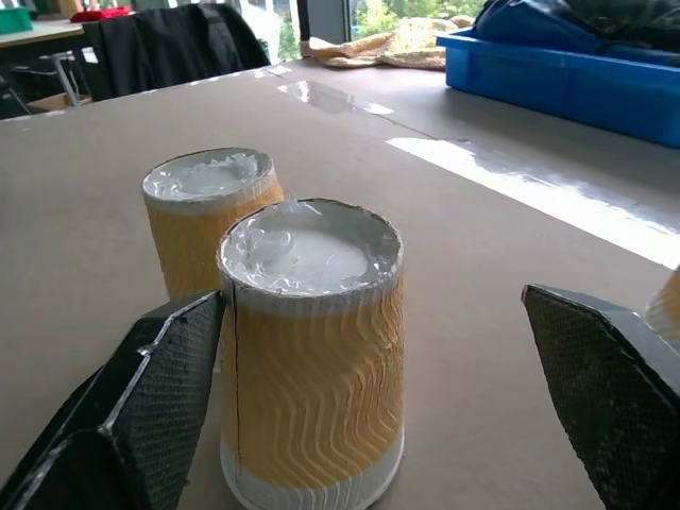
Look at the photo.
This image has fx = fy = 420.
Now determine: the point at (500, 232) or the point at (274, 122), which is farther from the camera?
The point at (274, 122)
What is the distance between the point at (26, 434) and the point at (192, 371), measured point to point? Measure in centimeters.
14.4 cm
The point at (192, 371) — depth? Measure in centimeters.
8.1 cm
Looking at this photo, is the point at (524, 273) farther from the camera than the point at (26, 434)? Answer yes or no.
Yes
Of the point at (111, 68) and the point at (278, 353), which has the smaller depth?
The point at (278, 353)
